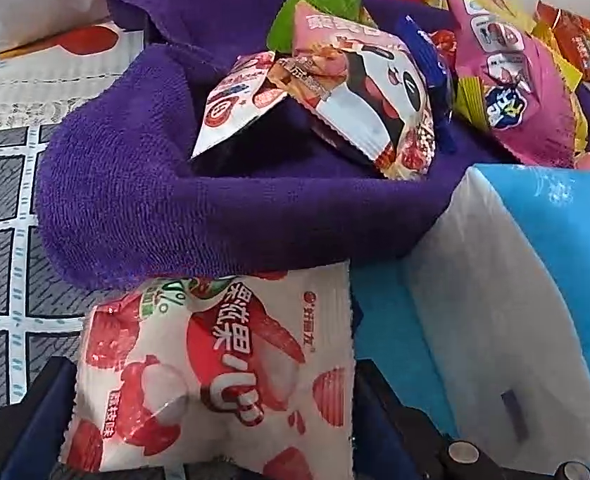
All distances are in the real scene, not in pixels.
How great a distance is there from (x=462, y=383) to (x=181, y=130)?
119 millimetres

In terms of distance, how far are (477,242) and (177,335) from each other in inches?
3.41

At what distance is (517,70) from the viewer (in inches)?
7.44

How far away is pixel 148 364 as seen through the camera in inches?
3.63

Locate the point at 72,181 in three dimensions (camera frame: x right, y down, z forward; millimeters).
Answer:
(-61, -17, 108)

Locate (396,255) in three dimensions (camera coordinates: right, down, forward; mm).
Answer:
(36, 5, 150)

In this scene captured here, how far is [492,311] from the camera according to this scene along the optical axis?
4.41 inches

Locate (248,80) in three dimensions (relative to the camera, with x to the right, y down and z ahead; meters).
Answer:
(-0.016, -0.061, 0.157)

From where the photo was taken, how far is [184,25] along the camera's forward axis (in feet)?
0.747

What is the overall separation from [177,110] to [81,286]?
0.213 feet

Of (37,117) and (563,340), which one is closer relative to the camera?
(563,340)

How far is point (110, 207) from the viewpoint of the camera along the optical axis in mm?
107

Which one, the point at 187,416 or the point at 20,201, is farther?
the point at 20,201

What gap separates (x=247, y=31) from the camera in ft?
0.821

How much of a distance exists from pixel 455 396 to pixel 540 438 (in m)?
0.038

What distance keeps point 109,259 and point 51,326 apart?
30mm

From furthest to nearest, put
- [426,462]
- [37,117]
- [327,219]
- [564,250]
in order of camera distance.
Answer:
[37,117]
[327,219]
[564,250]
[426,462]

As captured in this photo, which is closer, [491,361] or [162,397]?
[162,397]

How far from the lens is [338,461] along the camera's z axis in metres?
0.090

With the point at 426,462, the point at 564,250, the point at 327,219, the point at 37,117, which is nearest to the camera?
the point at 426,462

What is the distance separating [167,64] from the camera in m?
0.149

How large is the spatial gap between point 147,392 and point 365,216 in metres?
0.079

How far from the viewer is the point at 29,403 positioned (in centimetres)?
7.7
